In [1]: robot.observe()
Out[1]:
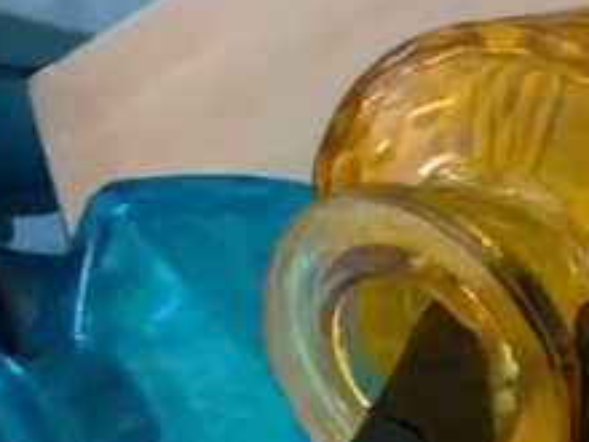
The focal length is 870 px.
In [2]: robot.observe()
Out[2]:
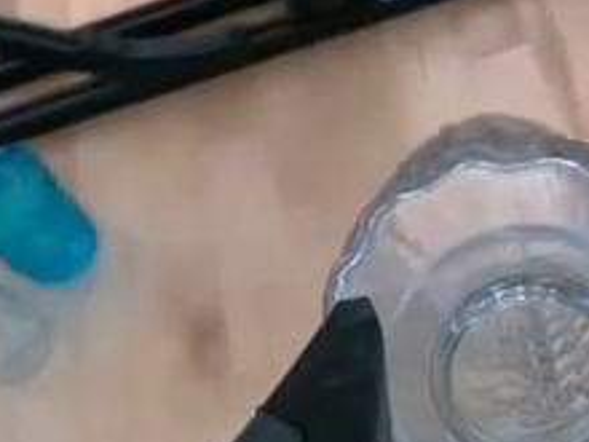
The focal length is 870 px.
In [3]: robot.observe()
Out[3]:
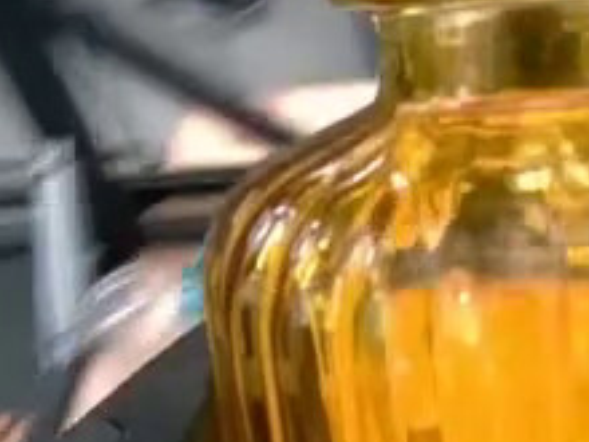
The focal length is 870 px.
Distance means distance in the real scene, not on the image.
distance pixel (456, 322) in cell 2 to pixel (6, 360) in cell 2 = 0.503 m
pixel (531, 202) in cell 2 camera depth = 0.111 m
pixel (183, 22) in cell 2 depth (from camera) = 0.674 m
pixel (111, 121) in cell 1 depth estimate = 0.307 m
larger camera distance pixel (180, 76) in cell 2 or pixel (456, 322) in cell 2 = pixel (180, 76) in cell 2
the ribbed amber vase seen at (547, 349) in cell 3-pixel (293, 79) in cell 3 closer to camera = the ribbed amber vase seen at (547, 349) in cell 3
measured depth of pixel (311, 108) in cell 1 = 0.252 m
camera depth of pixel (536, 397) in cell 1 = 0.099 m
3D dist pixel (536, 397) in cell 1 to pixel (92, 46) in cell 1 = 0.241 m
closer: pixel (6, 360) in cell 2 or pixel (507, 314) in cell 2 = pixel (507, 314) in cell 2
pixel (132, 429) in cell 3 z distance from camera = 0.076 m
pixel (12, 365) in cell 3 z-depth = 0.660 m
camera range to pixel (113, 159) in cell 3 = 0.656 m
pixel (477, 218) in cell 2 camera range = 0.112 m
